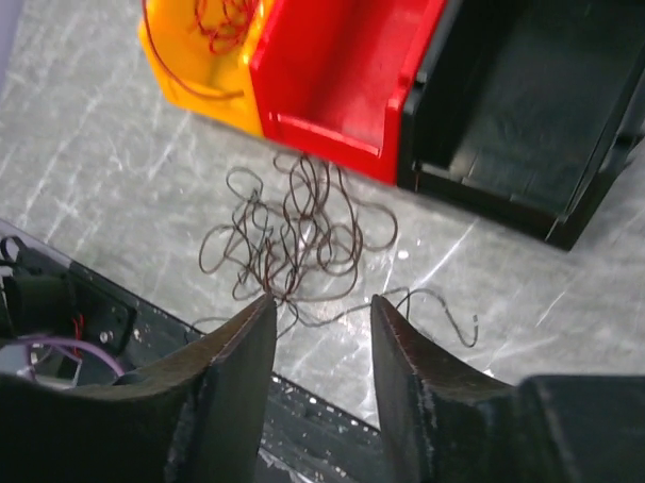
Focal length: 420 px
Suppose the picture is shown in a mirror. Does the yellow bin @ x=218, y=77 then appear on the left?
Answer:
no
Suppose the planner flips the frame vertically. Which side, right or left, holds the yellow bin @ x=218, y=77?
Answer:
left
